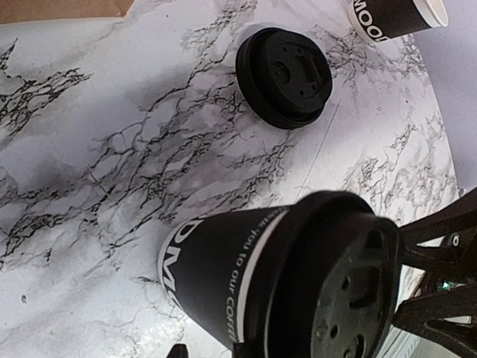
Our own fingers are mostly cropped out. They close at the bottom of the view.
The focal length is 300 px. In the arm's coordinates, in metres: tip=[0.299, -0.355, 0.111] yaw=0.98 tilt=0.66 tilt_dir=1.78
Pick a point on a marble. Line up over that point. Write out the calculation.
Marble: pixel (74, 139)
Going straight down, the gripper lands at: (135, 287)
Offset right in the picture ~ -0.037 m
Offset up in the picture ~ 0.093 m
Picture right, in the arm's axes = (cos(yaw), sin(yaw)) = (cos(0.98), sin(0.98)) = (0.557, 0.830)
Picture up, in the arm's axes = (-sin(yaw), cos(yaw)) = (-0.830, 0.557)
Move = offset right * picture right + offset up * picture up = -0.037 * (0.557, 0.830) + 0.093 * (-0.830, 0.557) = (-0.098, 0.021) m
New position = tip + move = (0.299, -0.355) + (-0.098, 0.021) = (0.201, -0.334) m
Distance to move = sqrt((-0.098)**2 + 0.021**2) = 0.100 m
Lined up to begin with (within 0.02 m)? 0.100 >= 0.02, so no
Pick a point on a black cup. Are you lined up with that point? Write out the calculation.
Black cup: pixel (295, 281)
Going straight down, the gripper lands at: (135, 287)
Offset right in the picture ~ 0.024 m
Offset up in the picture ~ 0.026 m
Picture right, in the arm's axes = (cos(yaw), sin(yaw)) = (cos(0.98), sin(0.98)) = (0.557, 0.830)
Picture up, in the arm's axes = (-sin(yaw), cos(yaw)) = (-0.830, 0.557)
Move = offset right * picture right + offset up * picture up = 0.024 * (0.557, 0.830) + 0.026 * (-0.830, 0.557) = (-0.008, 0.034) m
New position = tip + move = (0.299, -0.355) + (-0.008, 0.034) = (0.291, -0.321) m
Distance to move = sqrt((-0.008)**2 + 0.034**2) = 0.035 m
Lined up (within 0.02 m)? 0.035 >= 0.02, so no
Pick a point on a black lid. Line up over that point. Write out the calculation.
Black lid: pixel (284, 75)
Going straight down, the gripper lands at: (135, 287)
Offset right in the picture ~ 0.111 m
Offset up in the picture ~ 0.151 m
Picture right, in the arm's axes = (cos(yaw), sin(yaw)) = (cos(0.98), sin(0.98)) = (0.557, 0.830)
Picture up, in the arm's axes = (-sin(yaw), cos(yaw)) = (-0.830, 0.557)
Move = offset right * picture right + offset up * picture up = 0.111 * (0.557, 0.830) + 0.151 * (-0.830, 0.557) = (-0.064, 0.176) m
New position = tip + move = (0.299, -0.355) + (-0.064, 0.176) = (0.235, -0.179) m
Distance to move = sqrt((-0.064)**2 + 0.176**2) = 0.187 m
Lined up to begin with (within 0.02 m)? 0.187 >= 0.02, so no
